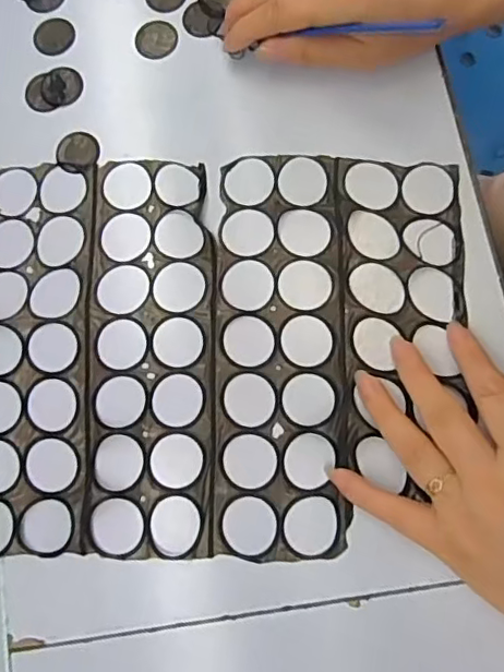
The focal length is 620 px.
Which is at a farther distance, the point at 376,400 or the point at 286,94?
the point at 286,94

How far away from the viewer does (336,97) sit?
0.370m

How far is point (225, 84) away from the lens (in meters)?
0.379

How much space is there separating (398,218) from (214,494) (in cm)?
18.9

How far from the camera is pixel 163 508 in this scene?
0.346 m

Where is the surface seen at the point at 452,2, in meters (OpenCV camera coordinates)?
(0.109, -0.182, 0.324)

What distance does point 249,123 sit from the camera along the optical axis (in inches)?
14.77

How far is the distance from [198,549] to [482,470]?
15.2 cm

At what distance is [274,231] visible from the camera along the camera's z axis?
1.196ft

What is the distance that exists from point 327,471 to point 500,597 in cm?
9.7

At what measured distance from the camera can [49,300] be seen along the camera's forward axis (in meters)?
0.367

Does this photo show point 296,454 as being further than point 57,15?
No

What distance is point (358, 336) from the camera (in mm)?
353

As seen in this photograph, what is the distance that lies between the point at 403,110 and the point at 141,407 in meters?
0.237

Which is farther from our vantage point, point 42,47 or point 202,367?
point 42,47

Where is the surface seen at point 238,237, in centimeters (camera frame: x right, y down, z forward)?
(-0.9, -6.0, 36.5)

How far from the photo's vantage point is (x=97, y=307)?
366 mm

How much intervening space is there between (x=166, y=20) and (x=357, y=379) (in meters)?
0.262

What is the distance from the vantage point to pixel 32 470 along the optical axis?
1.160ft

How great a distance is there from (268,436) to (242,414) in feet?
0.063

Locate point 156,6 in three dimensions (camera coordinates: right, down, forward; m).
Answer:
(-0.064, -0.222, 0.393)
